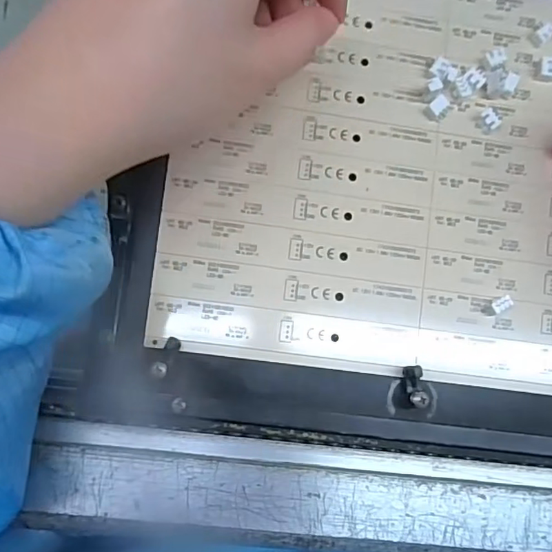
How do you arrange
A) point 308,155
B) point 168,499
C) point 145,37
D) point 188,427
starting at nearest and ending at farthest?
point 145,37
point 168,499
point 188,427
point 308,155

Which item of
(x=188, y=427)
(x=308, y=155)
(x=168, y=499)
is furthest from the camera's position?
(x=308, y=155)

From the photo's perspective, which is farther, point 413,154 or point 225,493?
point 413,154

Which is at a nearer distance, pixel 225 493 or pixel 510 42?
pixel 225 493

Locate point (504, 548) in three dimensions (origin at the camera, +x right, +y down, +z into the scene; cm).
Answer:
(10.7, 12.6, 22.4)

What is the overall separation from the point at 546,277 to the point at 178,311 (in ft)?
0.609

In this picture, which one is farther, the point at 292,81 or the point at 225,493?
the point at 292,81

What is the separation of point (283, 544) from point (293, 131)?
0.643 feet

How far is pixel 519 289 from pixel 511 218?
0.121 feet

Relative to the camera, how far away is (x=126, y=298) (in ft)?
0.810

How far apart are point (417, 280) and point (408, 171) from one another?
0.181 feet

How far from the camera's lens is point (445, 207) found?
0.267 m

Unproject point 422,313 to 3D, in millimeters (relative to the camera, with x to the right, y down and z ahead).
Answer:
(72, 19, 255)

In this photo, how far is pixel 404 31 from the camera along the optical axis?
285 millimetres

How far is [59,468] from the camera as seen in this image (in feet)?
0.717

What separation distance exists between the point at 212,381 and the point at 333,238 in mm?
91

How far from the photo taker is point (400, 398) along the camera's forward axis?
0.809 ft

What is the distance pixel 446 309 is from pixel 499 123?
99mm

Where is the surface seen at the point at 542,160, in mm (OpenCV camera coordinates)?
(138, -58, 276)

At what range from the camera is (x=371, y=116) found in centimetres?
27.5

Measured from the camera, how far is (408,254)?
261mm

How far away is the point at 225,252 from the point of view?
10.04 inches

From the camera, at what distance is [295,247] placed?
0.258 meters
